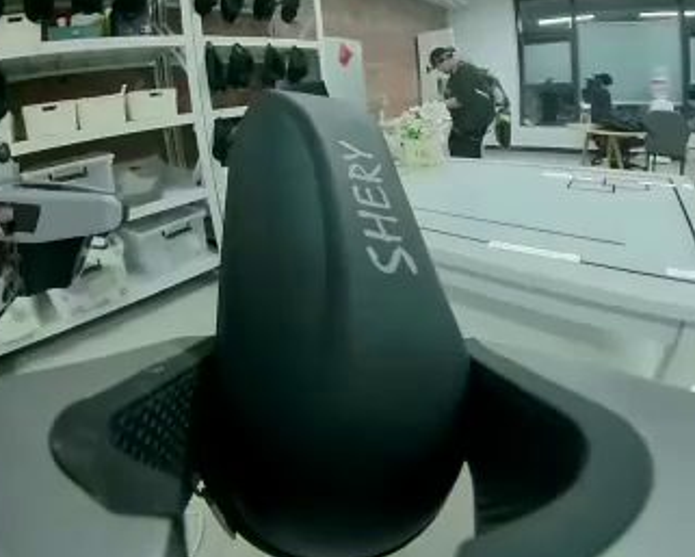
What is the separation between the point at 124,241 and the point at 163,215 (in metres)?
0.263

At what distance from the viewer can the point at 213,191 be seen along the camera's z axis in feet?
5.705

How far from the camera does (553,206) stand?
20.39 inches

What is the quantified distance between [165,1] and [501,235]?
2501 mm

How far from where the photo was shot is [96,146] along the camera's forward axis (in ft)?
5.262

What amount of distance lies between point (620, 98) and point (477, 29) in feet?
8.496

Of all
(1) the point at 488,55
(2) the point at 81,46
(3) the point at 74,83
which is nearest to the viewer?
(2) the point at 81,46

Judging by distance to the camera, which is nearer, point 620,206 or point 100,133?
point 620,206

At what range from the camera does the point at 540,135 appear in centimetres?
459.5

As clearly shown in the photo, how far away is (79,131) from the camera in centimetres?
116.0

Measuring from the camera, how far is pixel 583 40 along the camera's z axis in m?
3.355

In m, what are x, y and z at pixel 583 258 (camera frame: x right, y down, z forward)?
(0.296, -0.009, 0.365)

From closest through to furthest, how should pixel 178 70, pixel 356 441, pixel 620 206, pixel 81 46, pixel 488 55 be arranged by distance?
pixel 356 441 → pixel 620 206 → pixel 81 46 → pixel 178 70 → pixel 488 55

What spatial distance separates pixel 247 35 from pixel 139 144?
122.0 centimetres

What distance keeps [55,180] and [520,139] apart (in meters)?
5.994

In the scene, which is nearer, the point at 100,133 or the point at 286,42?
the point at 100,133

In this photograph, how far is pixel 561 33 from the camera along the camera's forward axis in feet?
11.569

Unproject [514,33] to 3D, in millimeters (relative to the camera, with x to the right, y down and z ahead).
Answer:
(2775, -3764, 3907)

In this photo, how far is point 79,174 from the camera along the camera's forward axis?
1153 millimetres

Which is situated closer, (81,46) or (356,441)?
(356,441)

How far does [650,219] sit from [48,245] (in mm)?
741

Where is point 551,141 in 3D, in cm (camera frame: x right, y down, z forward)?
(341.1, -207.0, 454.0)

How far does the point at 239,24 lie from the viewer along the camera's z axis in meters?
1.943
